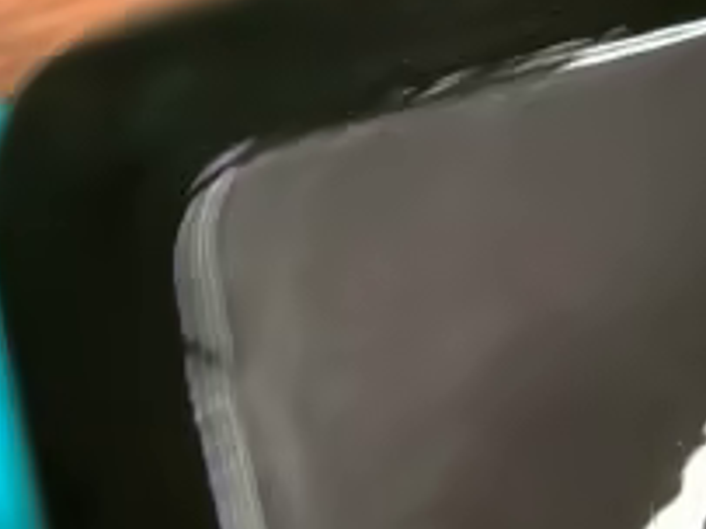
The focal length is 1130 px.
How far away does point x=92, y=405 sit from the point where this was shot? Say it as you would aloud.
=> seven inches
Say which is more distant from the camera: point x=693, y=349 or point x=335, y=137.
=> point x=335, y=137
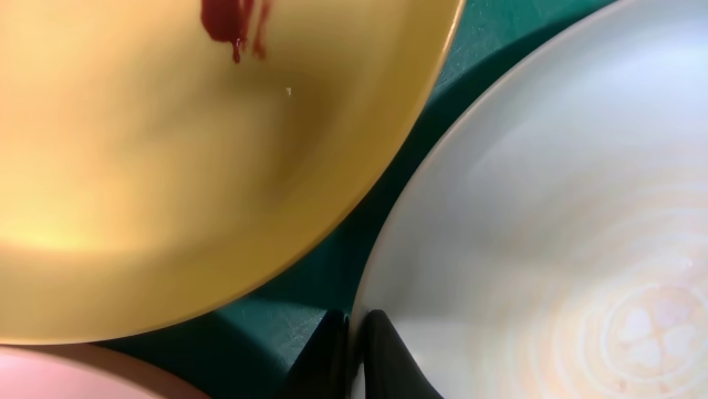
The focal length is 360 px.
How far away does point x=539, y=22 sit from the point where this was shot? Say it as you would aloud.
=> four inches
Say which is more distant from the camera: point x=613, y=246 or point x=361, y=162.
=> point x=613, y=246
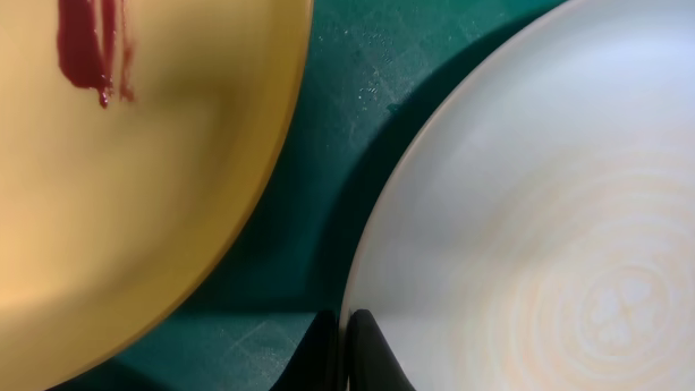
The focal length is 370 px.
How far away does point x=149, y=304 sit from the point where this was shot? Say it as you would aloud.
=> three inches
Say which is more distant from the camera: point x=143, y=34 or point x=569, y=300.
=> point x=569, y=300
